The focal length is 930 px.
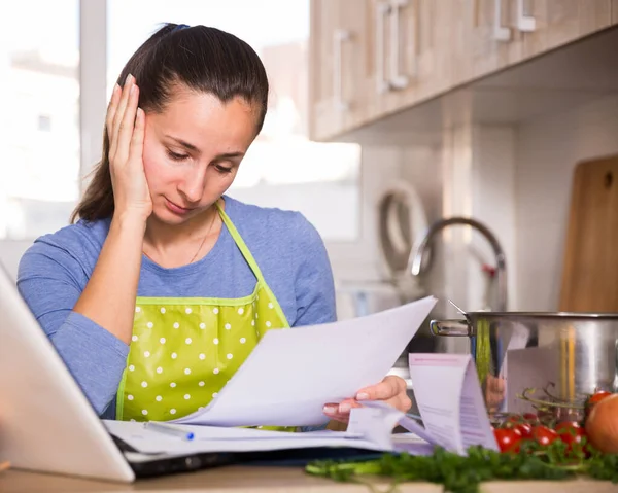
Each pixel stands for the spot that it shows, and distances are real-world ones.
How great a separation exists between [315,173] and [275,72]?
0.41 metres

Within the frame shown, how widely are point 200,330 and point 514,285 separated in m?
1.74

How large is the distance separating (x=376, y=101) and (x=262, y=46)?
87 centimetres

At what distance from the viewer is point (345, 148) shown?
3562 mm

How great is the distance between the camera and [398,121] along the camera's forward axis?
9.39 ft

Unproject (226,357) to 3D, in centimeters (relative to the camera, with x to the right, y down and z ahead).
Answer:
(-12, 17, 139)

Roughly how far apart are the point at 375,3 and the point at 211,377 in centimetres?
171

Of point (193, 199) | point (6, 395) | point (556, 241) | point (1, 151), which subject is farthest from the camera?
point (1, 151)

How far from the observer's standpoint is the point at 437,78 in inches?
92.0

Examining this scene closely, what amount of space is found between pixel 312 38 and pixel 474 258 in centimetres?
97

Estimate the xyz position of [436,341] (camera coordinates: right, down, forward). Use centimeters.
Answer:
(40, 30, 296)

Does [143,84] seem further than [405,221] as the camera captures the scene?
No

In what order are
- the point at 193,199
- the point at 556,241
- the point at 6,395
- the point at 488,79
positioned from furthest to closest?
1. the point at 556,241
2. the point at 488,79
3. the point at 193,199
4. the point at 6,395

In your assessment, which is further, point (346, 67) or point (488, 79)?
point (346, 67)

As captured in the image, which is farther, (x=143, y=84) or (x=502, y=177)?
(x=502, y=177)

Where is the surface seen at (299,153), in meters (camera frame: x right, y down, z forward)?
(-0.04, -0.35, 3.49)

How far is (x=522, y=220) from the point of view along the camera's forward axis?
9.53 ft

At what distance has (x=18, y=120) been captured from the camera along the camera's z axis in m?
3.19

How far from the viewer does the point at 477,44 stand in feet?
6.89

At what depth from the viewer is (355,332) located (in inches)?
35.5

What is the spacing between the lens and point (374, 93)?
9.05 feet

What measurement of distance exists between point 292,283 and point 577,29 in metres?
0.69

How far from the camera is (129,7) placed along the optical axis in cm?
331
